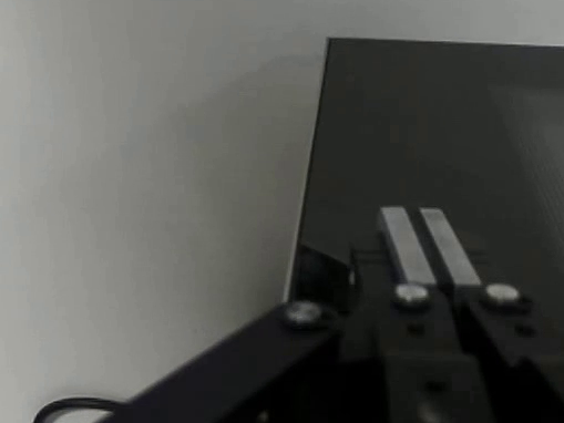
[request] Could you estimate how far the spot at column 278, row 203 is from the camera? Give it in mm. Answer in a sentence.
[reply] From the lens, the spot at column 278, row 203 is about 410 millimetres away.
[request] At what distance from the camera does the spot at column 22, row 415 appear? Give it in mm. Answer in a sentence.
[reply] Measured from the camera, the spot at column 22, row 415 is 509 millimetres away.
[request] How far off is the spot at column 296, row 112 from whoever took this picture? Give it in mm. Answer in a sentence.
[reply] The z-distance from the camera to the spot at column 296, row 112 is 384 millimetres.
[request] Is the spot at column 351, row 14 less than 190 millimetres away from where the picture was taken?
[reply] no
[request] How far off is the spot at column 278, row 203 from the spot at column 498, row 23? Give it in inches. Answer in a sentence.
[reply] The real-world distance between the spot at column 498, row 23 and the spot at column 278, row 203 is approximately 5.7 inches.
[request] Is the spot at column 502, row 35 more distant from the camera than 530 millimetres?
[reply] no
